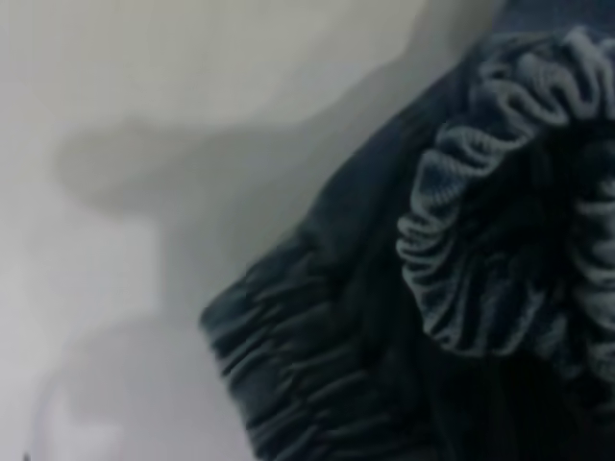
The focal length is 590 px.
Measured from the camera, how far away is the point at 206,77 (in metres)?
0.182

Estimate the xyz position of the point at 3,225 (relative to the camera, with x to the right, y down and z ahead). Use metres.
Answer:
(-0.090, -0.004, 0.172)

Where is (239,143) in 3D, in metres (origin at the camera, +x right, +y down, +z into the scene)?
(-0.023, -0.029, 0.180)

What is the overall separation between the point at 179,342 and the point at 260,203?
0.048 meters

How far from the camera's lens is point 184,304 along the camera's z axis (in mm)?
176

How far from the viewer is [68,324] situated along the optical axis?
171mm

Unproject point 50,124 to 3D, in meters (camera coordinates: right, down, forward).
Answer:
(-0.078, -0.034, 0.176)

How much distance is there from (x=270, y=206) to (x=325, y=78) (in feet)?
0.149

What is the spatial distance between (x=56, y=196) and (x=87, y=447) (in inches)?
2.87

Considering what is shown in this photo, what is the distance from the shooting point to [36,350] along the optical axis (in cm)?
16.9

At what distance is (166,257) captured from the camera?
176mm

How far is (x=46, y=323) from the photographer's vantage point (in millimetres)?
170

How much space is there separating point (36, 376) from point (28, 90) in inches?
3.30

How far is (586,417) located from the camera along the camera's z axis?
9.7 cm

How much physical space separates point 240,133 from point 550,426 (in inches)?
4.88

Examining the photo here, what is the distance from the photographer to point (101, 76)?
0.179 meters

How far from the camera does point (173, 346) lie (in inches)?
6.87
